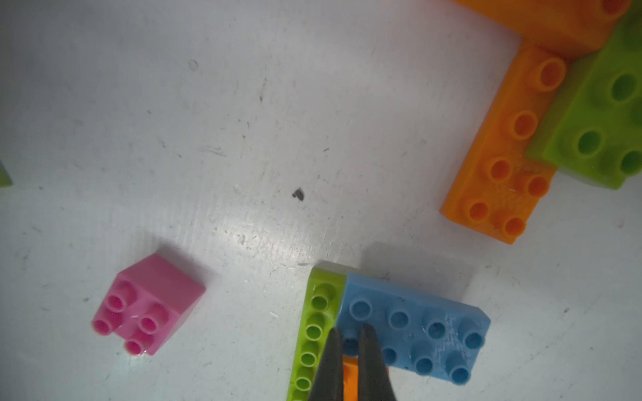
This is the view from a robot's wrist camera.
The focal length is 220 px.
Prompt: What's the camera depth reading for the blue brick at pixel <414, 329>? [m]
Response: Roughly 0.090 metres

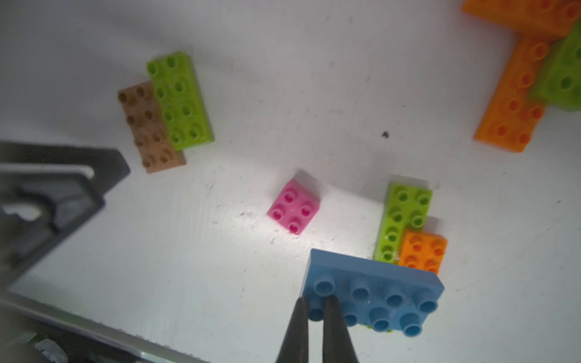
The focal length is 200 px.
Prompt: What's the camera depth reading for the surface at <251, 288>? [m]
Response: Roughly 0.200 metres

